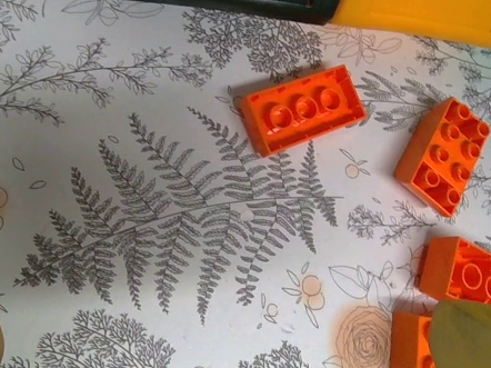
**Question:** If a robot sorting these two by position mixed up its rule and ordered them right-to-left instead of left-to-right, which comes first, the orange lego at 293,112 or the red-orange lego at 411,360?
**Answer:** the red-orange lego

**Question:** Swiping the orange lego at 293,112 away from the gripper: right or left, from the camera's view?
**Answer:** right

**Question:** If you crop this photo from the top edge downward, is the red-orange lego at 411,360 the last of the two to be cut away, compared with the orange lego at 293,112?
**Answer:** yes

